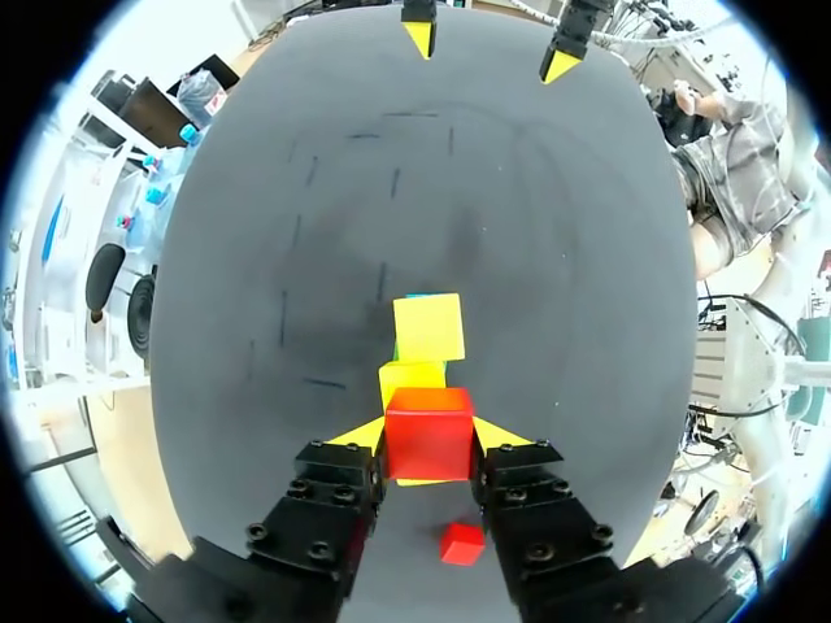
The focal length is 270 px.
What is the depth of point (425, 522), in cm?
20.0
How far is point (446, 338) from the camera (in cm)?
12.4
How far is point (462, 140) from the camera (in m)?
0.22
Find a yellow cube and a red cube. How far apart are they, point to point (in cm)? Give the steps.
Yellow cube: at (429, 321), depth ≈ 12.4 cm
Red cube: at (429, 421), depth ≈ 9.5 cm
Gap across the image ≈ 3.6 cm
Depth gap = 12.4 - 9.5 = 2.9 cm
Distance = √(gap across the image² + depth gap²) = √(3.6² + 2.9²) = 4.6 cm
